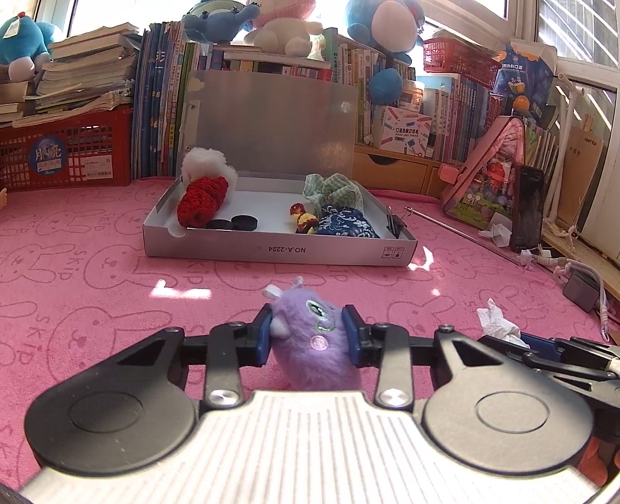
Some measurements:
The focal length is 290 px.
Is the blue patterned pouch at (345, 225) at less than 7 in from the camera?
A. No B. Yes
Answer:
A
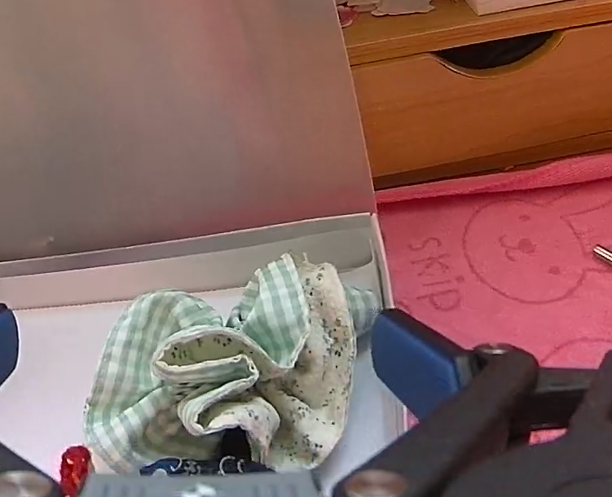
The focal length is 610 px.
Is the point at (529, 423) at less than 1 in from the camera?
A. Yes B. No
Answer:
B
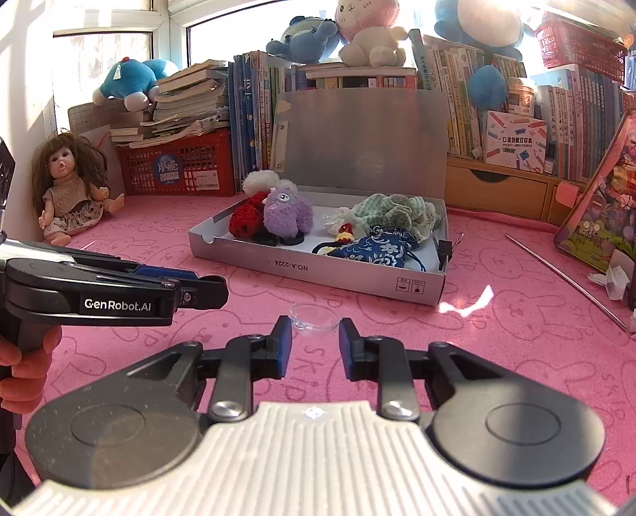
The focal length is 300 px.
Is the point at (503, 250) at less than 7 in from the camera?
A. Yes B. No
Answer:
B
